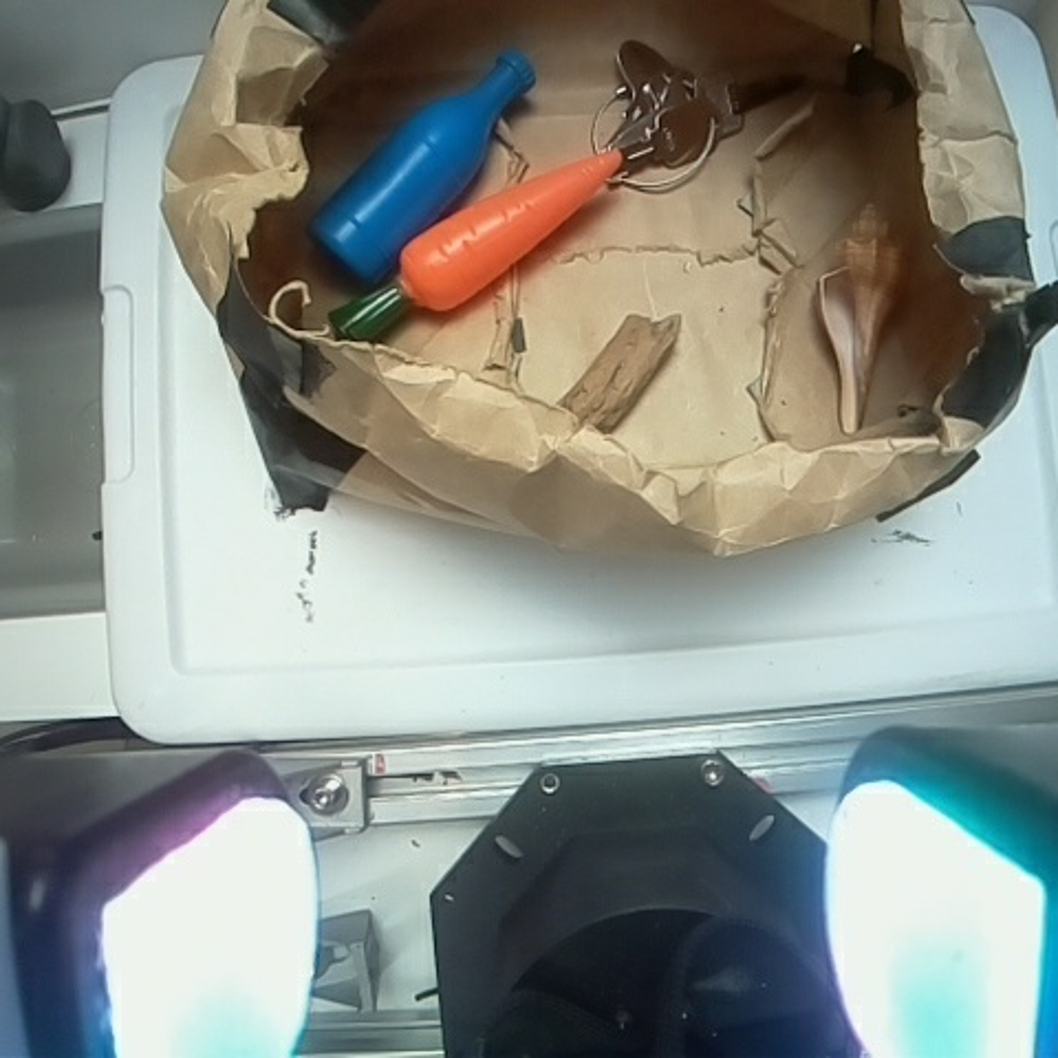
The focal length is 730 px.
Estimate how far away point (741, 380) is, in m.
0.30
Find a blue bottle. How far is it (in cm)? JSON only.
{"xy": [422, 168], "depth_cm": 27.3}
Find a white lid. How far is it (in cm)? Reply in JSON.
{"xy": [602, 627], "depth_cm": 29.6}
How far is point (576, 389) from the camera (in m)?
0.30
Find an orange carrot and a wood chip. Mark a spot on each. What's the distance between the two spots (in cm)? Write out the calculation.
Orange carrot: at (512, 228), depth ≈ 27.6 cm
Wood chip: at (620, 366), depth ≈ 29.7 cm
Offset across the image ≈ 6.5 cm
Depth offset = 29.7 − 27.6 = 2.1 cm
Distance = √(offset across the image² + depth offset²) = √(6.5² + 2.1²) = 6.8 cm
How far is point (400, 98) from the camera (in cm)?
30.1
